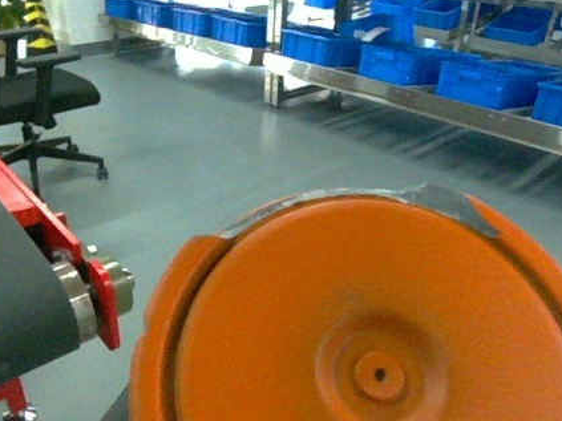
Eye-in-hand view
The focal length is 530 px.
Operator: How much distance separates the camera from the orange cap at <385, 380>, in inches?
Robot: 2.7
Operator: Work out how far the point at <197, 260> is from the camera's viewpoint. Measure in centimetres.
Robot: 7.2
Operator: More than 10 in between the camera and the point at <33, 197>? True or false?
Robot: true
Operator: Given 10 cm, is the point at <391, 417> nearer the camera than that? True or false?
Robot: true
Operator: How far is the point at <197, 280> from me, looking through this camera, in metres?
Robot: 0.071
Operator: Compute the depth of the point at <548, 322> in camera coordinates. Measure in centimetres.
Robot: 6.9
